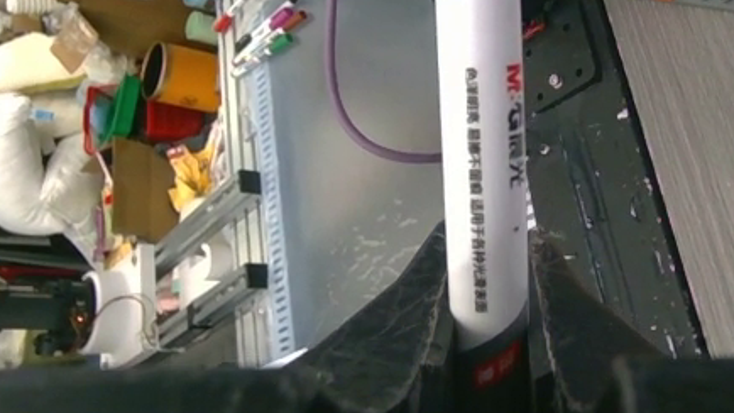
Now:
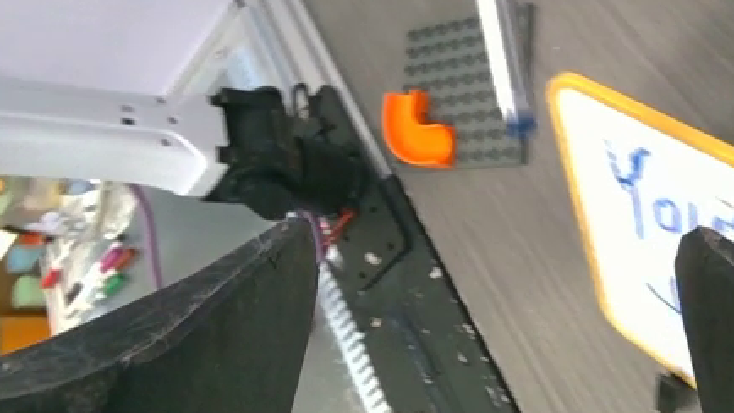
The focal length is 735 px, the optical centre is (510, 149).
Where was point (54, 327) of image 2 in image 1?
[223, 70]
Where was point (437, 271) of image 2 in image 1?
[625, 113]
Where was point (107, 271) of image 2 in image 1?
[275, 29]
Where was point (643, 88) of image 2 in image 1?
out of view
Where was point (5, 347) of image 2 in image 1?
[175, 73]
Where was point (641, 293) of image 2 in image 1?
out of view
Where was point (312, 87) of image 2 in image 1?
out of view
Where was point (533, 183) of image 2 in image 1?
out of view
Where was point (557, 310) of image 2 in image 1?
out of view
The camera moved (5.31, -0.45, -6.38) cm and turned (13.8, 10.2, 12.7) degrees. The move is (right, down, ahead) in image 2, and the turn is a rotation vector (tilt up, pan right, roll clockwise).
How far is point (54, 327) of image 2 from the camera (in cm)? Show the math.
Match in image 1: (223, 70)
Lens distortion: small
Without the rotation = (223, 70) rotated by (-13.8, -10.2, -12.7) degrees = (63, 336)
Shift in x = 63 - 54 = 9 px, too small to triangulate
Depth ≈ 95.9 cm
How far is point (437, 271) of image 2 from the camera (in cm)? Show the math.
Match in image 1: (625, 113)
Lens distortion: small
Without the rotation = (625, 113) rotated by (-13.8, -10.2, -12.7) degrees = (503, 280)
Shift in x = 503 - 437 = 66 px
Pixels from centre = 503 - 510 = -7 px
Depth = (focal length × move right - pixels from centre × move ahead) / shift = (735 × 5.31 - (-7) × (-6.38)) / 66 = (3902.85 - 44.66) / 66 = 3858.19 / 66 = 58.5 cm
